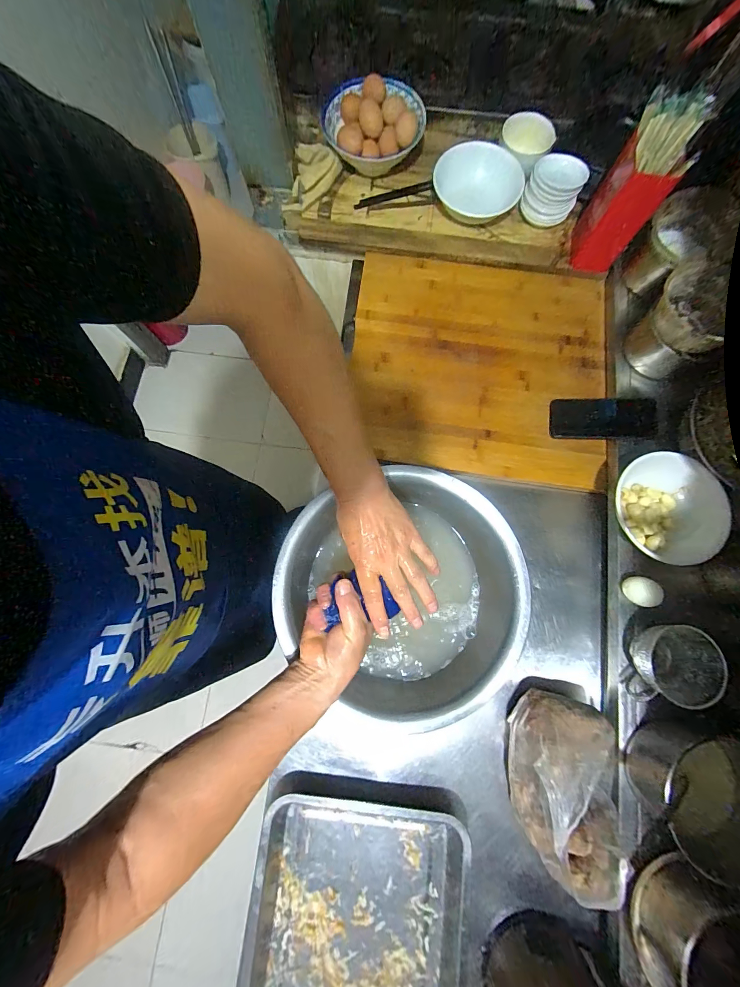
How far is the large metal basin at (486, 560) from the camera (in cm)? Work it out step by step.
Opposite edges: (407, 465), (409, 732)
True span across the view ≈ 41.4 cm
Apparent span = √((409 − 407)² + (732 − 465)²) = 267 px
Focal length ≈ 340 px
Depth = focal length × true span / apparent span = 340 × 41.4 / 267 = 52.7 cm
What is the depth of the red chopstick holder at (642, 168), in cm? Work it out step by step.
Opposite edges: (696, 88), (587, 273)
True span across the view ≈ 37.4 cm
Apparent span = √((696 − 587)² + (273 − 88)²) = 215 px
Depth = focal length × true span / apparent span = 340 × 37.4 / 215 = 59.1 cm
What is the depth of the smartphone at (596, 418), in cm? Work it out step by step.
Opposite edges: (548, 420), (657, 418)
True span across the view ≈ 19.6 cm
Apparent span = √((657 − 548)² + (420 − 418)²) = 109 px
Depth = focal length × true span / apparent span = 340 × 19.6 / 109 = 61.1 cm
